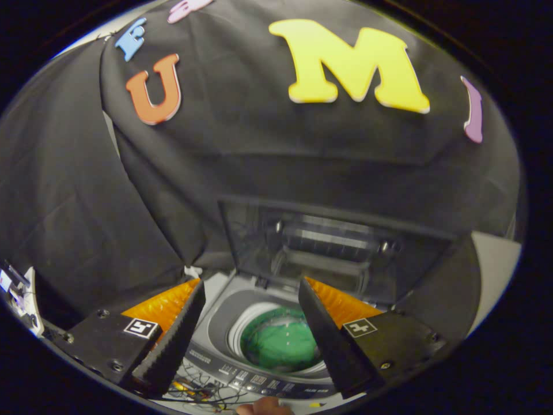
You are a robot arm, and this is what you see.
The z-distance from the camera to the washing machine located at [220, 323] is 29.5 centimetres.
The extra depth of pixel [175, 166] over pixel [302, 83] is 26.0 centimetres.
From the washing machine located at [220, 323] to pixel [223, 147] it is 54.5 centimetres.
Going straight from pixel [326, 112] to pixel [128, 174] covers 81.8 centimetres.
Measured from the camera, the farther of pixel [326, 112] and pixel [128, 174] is pixel [128, 174].
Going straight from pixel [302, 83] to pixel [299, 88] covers 1.7 centimetres.
